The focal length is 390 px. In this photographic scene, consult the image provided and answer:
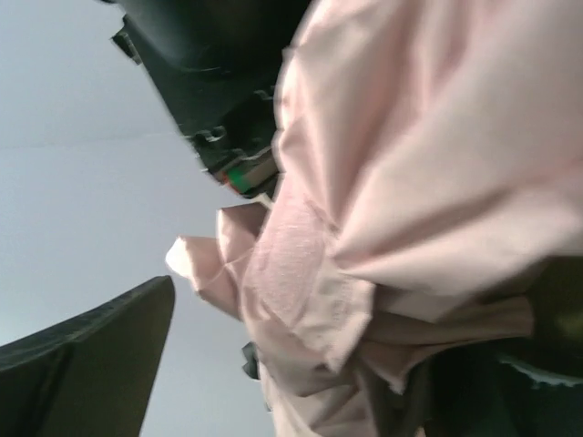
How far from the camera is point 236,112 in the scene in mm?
119

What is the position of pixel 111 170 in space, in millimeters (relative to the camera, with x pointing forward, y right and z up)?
(839, -379, 101)

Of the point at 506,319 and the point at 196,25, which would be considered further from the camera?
the point at 196,25

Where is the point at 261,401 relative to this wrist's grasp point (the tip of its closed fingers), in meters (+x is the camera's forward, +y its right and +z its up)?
(0.490, -0.046, -0.273)

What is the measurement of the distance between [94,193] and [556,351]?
2.817ft

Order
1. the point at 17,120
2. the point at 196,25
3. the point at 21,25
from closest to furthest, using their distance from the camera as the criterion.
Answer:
the point at 196,25, the point at 21,25, the point at 17,120

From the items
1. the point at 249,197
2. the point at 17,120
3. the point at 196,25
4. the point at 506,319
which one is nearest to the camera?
the point at 506,319

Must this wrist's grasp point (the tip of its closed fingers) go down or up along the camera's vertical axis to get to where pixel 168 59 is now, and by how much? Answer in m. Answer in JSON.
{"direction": "up", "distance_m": 0.077}

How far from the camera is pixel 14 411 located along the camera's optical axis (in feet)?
0.222

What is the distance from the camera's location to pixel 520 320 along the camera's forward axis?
90 mm

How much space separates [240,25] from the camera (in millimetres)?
114

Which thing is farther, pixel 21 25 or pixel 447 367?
pixel 21 25

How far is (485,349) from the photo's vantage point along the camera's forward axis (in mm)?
81

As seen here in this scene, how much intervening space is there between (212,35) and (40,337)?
91mm

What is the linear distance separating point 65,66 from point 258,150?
756 millimetres

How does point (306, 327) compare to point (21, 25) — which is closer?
point (306, 327)

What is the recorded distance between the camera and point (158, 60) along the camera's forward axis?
0.135 metres

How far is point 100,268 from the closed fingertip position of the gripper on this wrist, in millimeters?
674

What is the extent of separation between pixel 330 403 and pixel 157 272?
68.9cm

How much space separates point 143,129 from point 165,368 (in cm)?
52.1

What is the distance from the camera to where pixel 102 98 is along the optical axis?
0.793m

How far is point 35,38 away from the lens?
2.159ft

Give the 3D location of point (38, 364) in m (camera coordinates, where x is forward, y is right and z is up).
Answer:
(0.074, -0.047, -0.027)

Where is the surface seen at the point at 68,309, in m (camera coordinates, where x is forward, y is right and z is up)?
(0.679, -0.381, -0.157)

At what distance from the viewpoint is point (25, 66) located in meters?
0.695

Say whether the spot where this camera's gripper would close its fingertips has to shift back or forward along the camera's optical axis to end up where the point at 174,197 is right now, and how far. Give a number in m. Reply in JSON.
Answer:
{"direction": "forward", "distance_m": 0.673}
